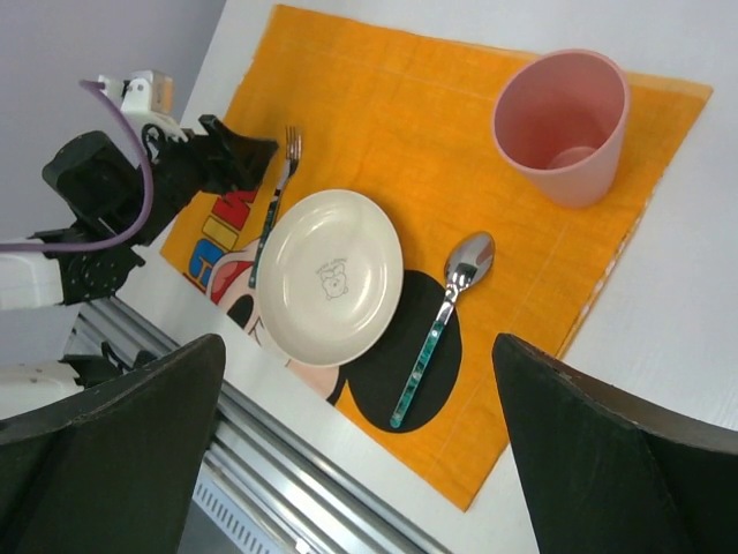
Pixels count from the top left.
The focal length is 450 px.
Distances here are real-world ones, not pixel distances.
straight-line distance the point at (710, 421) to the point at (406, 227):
31 cm
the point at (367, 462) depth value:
47 cm
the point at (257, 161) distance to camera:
56 cm
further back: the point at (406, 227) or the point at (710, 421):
the point at (406, 227)
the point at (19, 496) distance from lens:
6 cm
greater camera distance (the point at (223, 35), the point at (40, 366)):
the point at (223, 35)
